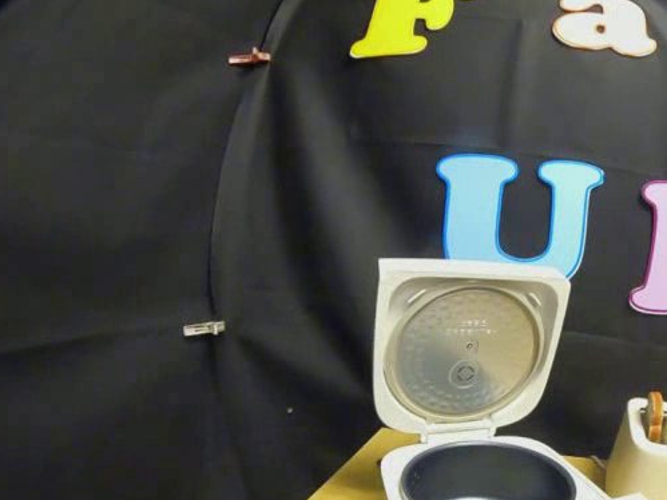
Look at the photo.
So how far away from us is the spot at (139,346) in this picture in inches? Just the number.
31.0
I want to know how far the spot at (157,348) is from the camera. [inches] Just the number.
32.5
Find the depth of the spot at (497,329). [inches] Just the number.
18.4
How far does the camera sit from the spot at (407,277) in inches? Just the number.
17.6
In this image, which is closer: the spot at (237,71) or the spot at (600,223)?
spot at (600,223)
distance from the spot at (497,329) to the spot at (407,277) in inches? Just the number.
5.4
